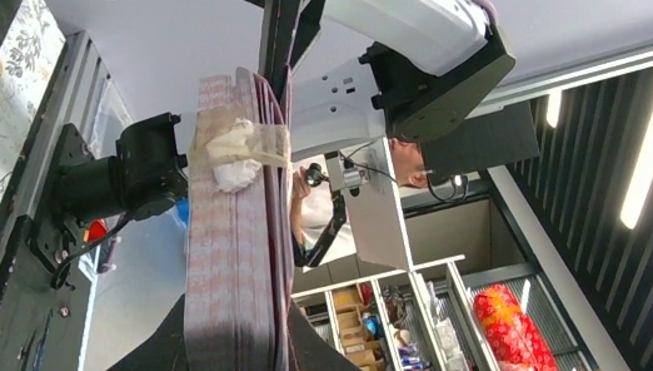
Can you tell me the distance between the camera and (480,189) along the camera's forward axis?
4.862 metres

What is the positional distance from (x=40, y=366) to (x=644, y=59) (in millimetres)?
991

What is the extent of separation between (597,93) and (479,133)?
10.098 feet

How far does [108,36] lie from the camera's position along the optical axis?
0.771 m

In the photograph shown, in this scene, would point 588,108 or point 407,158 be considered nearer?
point 407,158

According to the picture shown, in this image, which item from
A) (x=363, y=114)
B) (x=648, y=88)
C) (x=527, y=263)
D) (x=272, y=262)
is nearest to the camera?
(x=272, y=262)

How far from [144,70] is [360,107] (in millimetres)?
456

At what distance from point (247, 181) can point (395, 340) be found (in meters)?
4.193

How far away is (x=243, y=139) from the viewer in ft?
0.379

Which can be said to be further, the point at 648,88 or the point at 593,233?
the point at 593,233

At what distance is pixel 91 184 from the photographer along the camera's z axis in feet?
1.714

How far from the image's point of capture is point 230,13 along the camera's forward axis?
785mm

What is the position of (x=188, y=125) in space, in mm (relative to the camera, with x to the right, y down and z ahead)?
(-138, -59, 525)

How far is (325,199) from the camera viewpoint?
5.541ft

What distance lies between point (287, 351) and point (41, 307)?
0.437 metres

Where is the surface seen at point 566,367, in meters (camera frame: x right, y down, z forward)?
(1.722, 1.331, 4.080)

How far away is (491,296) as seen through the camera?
4121 mm

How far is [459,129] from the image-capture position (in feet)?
3.636

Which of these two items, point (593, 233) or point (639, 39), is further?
point (593, 233)

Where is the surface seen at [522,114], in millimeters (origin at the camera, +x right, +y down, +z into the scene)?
(368, -133, 1107)

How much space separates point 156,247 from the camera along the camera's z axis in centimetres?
80.3

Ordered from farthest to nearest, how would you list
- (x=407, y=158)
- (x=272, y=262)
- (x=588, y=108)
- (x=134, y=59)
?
(x=588, y=108)
(x=407, y=158)
(x=134, y=59)
(x=272, y=262)

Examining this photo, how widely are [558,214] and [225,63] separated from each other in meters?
4.090
